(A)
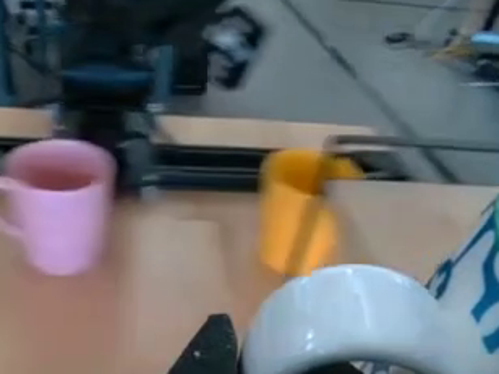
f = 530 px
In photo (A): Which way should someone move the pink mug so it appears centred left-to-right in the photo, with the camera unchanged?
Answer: right
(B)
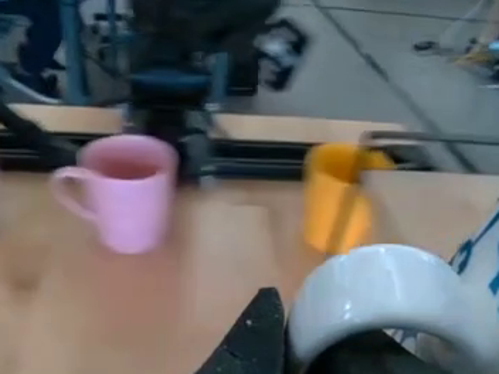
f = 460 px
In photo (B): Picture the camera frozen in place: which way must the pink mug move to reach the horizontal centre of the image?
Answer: right
